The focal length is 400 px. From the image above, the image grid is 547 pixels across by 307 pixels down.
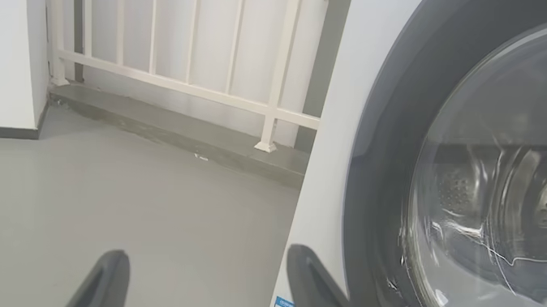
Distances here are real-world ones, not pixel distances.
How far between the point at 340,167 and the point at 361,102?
89 millimetres

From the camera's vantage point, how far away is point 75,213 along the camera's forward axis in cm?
95.1

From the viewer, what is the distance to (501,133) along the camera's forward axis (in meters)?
0.50

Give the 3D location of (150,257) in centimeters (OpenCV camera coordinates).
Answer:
(-27.5, 23.5, 86.6)

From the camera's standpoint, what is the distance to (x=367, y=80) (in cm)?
50.7

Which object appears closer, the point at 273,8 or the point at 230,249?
the point at 230,249

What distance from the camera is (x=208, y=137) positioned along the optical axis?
139.8cm

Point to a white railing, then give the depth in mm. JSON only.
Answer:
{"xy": [197, 10], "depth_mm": 1291}

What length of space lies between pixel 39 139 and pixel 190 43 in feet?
2.01

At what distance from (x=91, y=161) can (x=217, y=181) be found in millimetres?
407

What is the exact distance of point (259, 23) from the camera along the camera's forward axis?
126.9 centimetres

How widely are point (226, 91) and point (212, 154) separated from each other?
0.703 ft

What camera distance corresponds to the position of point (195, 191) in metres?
1.17

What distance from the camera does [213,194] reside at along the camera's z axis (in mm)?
1173

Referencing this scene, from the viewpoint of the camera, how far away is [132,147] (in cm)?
136.8

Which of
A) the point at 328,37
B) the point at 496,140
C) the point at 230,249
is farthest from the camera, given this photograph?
the point at 328,37

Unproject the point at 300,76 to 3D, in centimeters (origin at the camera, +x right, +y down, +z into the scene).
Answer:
(7.9, -23.7, 129.5)

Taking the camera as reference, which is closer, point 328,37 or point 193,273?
point 193,273

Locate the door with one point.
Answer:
(391, 148)
